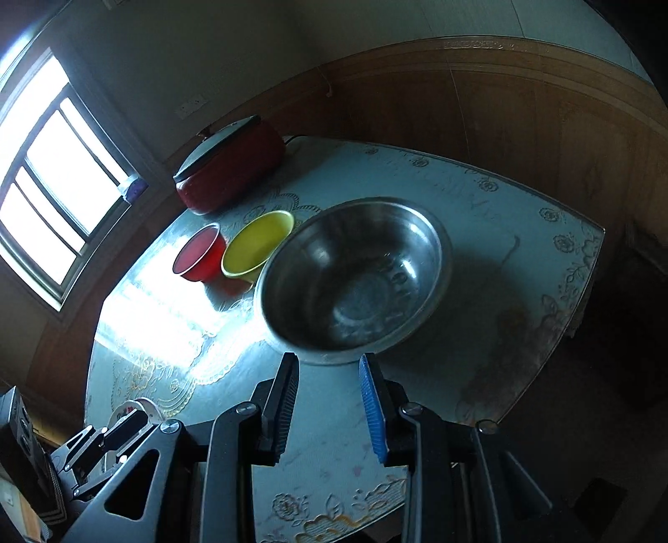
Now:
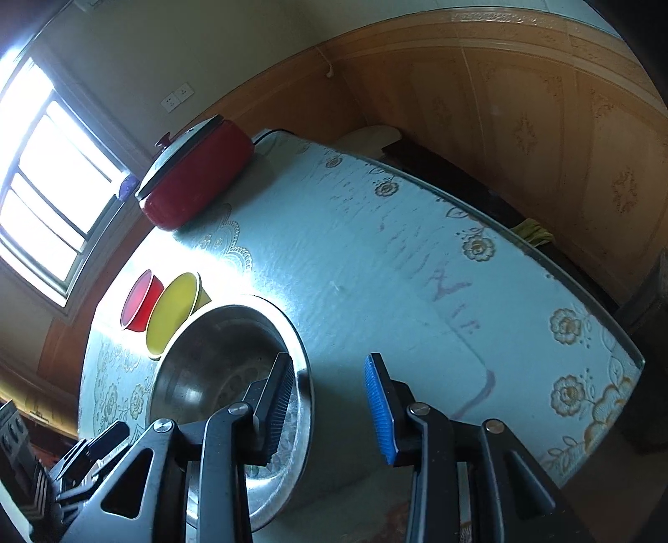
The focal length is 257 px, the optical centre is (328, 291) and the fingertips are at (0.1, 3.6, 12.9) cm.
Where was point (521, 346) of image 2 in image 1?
[527, 224]
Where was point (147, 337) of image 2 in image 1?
[224, 265]
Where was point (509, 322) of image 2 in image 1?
[516, 214]
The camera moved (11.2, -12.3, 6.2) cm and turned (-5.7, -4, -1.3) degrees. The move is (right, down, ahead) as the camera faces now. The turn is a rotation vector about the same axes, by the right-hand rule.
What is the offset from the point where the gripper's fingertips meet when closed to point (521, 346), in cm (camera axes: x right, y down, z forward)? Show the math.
In image 1: (527, 224)
Lens distortion: too large to triangulate
Depth ≈ 12.6 cm
Right of the camera ≈ 12.2 cm
Down from the camera ≈ 3.5 cm
From the fingertips = (right, down, depth) - fingertips = (12.2, 3.5, 12.6) - (0.1, 3.6, 12.9) = (12.1, -0.1, -0.3) cm
Between the fingers? no
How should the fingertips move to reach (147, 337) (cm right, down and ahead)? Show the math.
In image 1: (224, 265)
Lens distortion: too large to triangulate
Depth ≈ 25.9 cm
Right of the camera ≈ -22.7 cm
Down from the camera ≈ 5.8 cm
From the fingertips = (right, down, depth) - fingertips = (-22.7, 5.8, 25.9) - (0.1, 3.6, 12.9) = (-22.8, 2.2, 13.0) cm
Between the fingers? no
